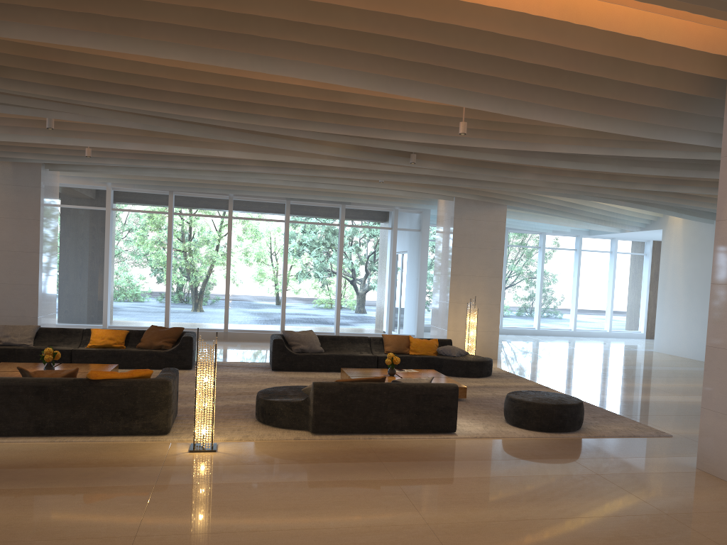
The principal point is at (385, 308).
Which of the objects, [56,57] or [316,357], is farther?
[316,357]

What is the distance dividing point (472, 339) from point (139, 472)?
8675 mm

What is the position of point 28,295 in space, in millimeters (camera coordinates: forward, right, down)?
(12126, -6867, -256)

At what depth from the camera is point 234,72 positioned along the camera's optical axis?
6.72 meters

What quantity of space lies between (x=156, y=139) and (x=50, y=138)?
5.21 ft

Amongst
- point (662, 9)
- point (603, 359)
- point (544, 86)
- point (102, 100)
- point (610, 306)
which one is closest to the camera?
point (662, 9)

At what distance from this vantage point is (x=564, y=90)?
21.0ft

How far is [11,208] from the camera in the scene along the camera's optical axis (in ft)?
39.2

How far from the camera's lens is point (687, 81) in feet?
20.5

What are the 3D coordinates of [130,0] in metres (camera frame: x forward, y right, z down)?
(4.84, -1.96, -2.37)

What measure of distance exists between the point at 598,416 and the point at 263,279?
376 inches

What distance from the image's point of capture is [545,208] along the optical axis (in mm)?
15195

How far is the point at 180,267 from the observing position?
15.3 m

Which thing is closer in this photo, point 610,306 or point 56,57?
point 56,57

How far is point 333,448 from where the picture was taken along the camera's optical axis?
6412mm

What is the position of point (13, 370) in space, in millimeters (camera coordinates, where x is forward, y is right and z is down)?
(8575, -5059, 844)

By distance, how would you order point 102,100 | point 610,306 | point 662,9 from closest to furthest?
point 662,9
point 102,100
point 610,306

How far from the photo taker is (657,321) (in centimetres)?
1803

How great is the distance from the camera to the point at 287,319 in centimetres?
1593

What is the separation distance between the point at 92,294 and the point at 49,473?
34.8ft

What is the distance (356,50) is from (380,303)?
11.3m

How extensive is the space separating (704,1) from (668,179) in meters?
6.73

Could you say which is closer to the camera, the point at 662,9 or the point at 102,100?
the point at 662,9
